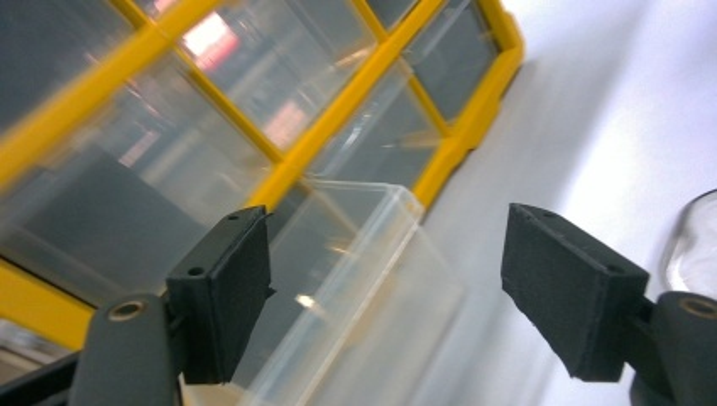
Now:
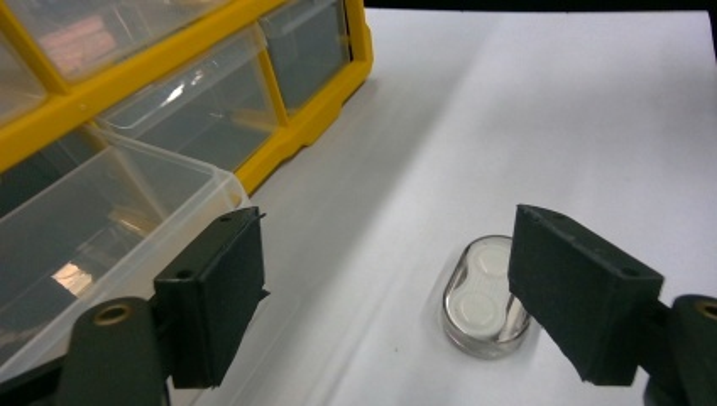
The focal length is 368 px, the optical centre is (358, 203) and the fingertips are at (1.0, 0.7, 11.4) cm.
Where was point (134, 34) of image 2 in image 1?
[315, 103]
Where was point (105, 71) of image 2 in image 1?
[302, 137]
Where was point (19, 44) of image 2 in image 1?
[253, 137]
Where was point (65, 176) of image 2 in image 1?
[291, 222]
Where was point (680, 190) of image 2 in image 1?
out of view
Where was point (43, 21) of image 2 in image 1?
[261, 116]
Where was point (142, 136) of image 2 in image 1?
[336, 177]
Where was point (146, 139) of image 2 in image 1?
[338, 178]
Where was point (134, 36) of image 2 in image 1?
[315, 104]
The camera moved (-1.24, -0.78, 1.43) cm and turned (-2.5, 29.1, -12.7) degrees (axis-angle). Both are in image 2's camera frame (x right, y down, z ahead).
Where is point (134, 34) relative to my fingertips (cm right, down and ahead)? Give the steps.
In image 1: (315, 103)
Lens distortion: small
Without the rotation = (315, 103) rotated by (2.5, -29.1, 12.7) degrees = (126, 30)
Parallax in x = 126 - 134 = -8 px, too small to triangulate
Depth ~ 18.1 cm
Right of the camera ~ -11.2 cm
Down from the camera ~ -8.4 cm
Offset = (right, down, depth) - fingertips = (-11.2, -8.4, 18.1) - (1.0, 0.7, 11.4) = (-12.2, -9.1, 6.7) cm
If I closed now, would that point be between the fingertips? no
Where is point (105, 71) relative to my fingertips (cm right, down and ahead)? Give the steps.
In image 1: (302, 137)
Lens distortion: small
Without the rotation = (302, 137) rotated by (2.5, -29.1, 12.7) degrees = (98, 65)
Parallax in x = 98 - 105 = -7 px, too small to triangulate
Depth ~ 17.1 cm
Right of the camera ~ -11.9 cm
Down from the camera ~ -6.2 cm
Offset = (right, down, depth) - fingertips = (-11.9, -6.2, 17.1) - (1.0, 0.7, 11.4) = (-12.9, -6.9, 5.7) cm
If I closed now, would that point be between the fingertips? no
